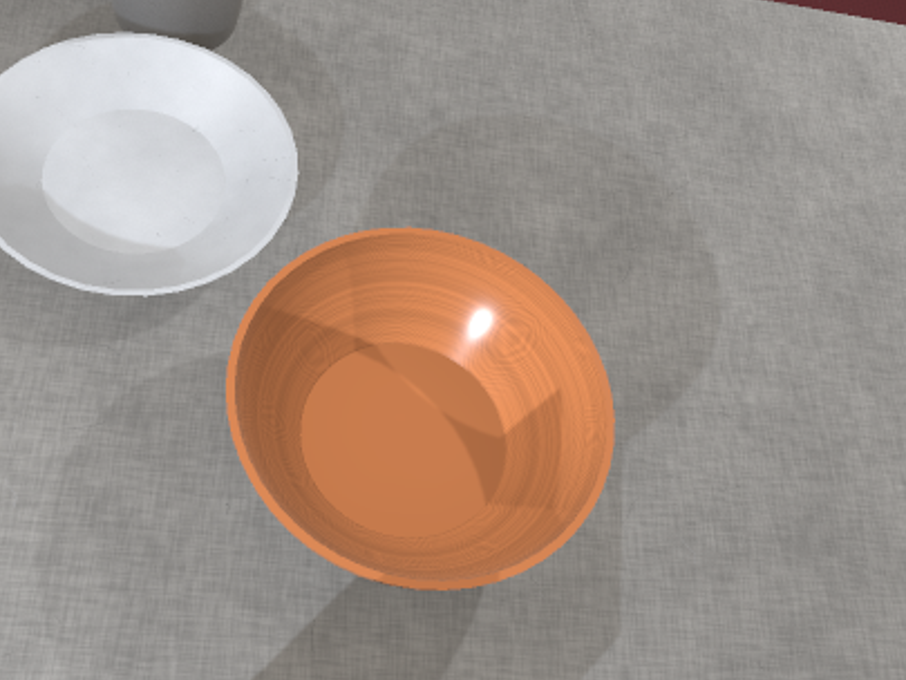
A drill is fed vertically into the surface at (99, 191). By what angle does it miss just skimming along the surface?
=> approximately 90°
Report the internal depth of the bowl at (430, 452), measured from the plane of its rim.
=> approximately 47 mm
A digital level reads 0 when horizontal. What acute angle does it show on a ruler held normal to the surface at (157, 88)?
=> approximately 60°
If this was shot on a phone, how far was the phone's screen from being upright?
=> approximately 58°
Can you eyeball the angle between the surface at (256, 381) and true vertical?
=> approximately 33°
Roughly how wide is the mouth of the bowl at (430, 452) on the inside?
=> approximately 159 mm
